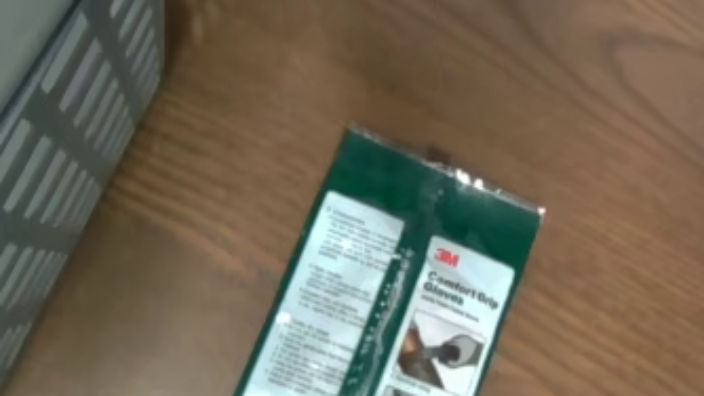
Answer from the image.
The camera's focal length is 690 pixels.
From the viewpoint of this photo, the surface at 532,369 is 0.435 metres away.
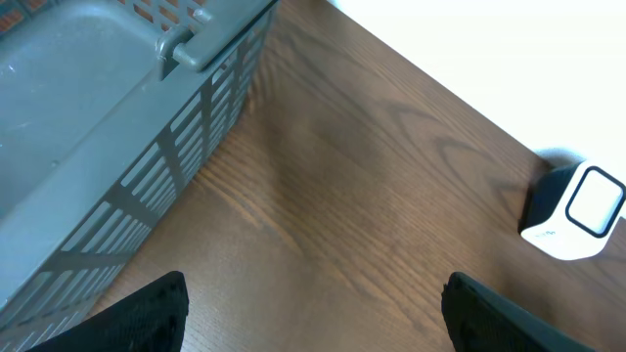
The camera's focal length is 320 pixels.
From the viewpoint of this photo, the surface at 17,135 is 0.307 metres away.
